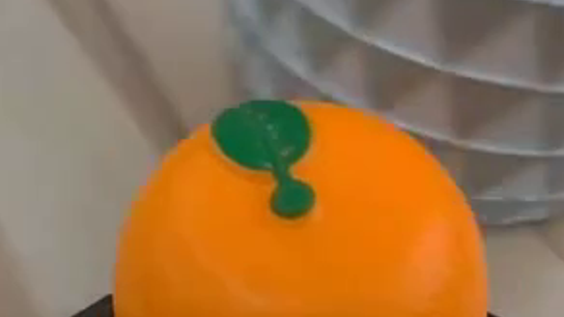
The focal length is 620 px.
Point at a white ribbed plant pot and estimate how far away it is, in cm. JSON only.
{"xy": [537, 4], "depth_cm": 9.5}
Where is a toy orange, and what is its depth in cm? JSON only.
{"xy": [302, 292], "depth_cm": 7.0}
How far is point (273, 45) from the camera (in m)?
0.139
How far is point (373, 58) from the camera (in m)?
0.117
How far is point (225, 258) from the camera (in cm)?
7.3
